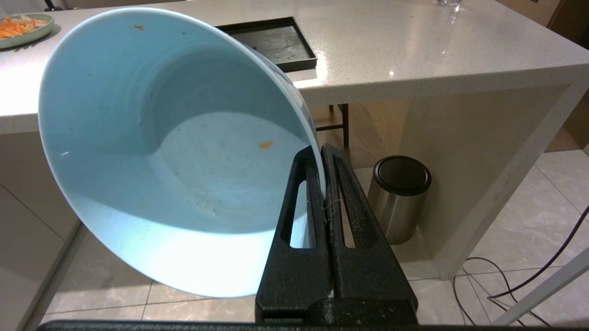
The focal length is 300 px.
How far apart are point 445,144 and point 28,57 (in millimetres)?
1159

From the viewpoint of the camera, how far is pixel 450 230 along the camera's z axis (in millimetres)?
1015

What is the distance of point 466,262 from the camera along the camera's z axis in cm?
115.8

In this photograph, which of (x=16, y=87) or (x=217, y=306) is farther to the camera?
(x=217, y=306)

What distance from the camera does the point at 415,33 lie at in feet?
2.147

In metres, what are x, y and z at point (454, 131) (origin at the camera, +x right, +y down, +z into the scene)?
(0.503, -0.118, 0.927)

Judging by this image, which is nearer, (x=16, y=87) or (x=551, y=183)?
(x=16, y=87)

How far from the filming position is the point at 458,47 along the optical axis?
60.3 centimetres

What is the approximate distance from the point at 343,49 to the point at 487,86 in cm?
27.9

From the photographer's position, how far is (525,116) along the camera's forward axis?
2.145 feet

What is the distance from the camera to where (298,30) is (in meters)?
0.669

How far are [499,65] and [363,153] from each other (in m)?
1.126

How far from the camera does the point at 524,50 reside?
22.95 inches

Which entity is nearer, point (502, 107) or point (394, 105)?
point (502, 107)

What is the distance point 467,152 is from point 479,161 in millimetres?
55

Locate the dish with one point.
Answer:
(175,152)

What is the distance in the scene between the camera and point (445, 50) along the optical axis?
0.595 metres

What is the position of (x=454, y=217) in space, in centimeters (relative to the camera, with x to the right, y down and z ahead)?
(53.1, 16.4, 98.0)
